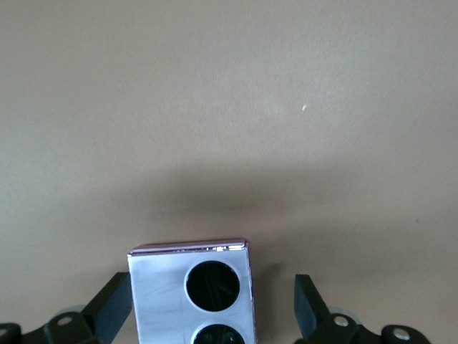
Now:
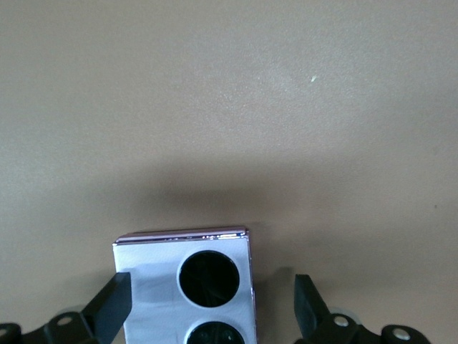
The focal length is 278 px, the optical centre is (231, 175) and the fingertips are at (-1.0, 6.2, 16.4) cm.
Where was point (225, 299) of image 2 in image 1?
[227, 304]
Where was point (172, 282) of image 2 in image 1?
[180, 288]
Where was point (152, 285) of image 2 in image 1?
[162, 292]
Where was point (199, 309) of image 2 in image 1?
[204, 313]
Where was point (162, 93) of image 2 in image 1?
[170, 121]
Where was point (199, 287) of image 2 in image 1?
[204, 293]
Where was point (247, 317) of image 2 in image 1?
[247, 320]
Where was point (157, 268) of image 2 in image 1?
[166, 276]
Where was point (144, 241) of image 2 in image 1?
[155, 253]
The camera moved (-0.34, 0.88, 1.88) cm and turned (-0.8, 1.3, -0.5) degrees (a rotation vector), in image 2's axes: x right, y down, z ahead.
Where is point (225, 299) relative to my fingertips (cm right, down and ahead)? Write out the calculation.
Same point in image 1: (227, 304)
Lens distortion: small
Corrected for the turn = (227, 304) rotated by (0.8, -1.3, 0.5) degrees = (220, 299)
Parallax in x = 220 - 225 = -5 px, too small to triangulate
Depth: about 14.7 cm
Right of the camera = (x - centre x) * depth / focal length = (225 - 231) * 14.7 / 278 = -0.3 cm
Down from the camera = (y - centre y) * depth / focal length = (299 - 175) * 14.7 / 278 = 6.6 cm
Offset = (right, down, depth) - fingertips = (-0.3, 6.6, 14.7) - (-1.0, 6.2, 16.4) = (0.7, 0.4, -1.7) cm
Between the fingers? yes
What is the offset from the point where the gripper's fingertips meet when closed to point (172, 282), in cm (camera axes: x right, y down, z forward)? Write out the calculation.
Same point in image 1: (180, 288)
Lens distortion: small
Corrected for the turn = (180, 288) rotated by (0.8, -1.3, 0.5) degrees = (173, 284)
Parallax in y = 284 - 282 = 2 px, too small to triangulate
Depth: about 14.8 cm
Right of the camera = (x - centre x) * depth / focal length = (172 - 231) * 14.8 / 278 = -3.1 cm
Down from the camera = (y - centre y) * depth / focal length = (282 - 175) * 14.8 / 278 = 5.7 cm
Offset = (right, down, depth) - fingertips = (-3.1, 5.7, 14.8) - (-1.0, 6.2, 16.4) = (-2.1, -0.5, -1.6) cm
Between the fingers? maybe
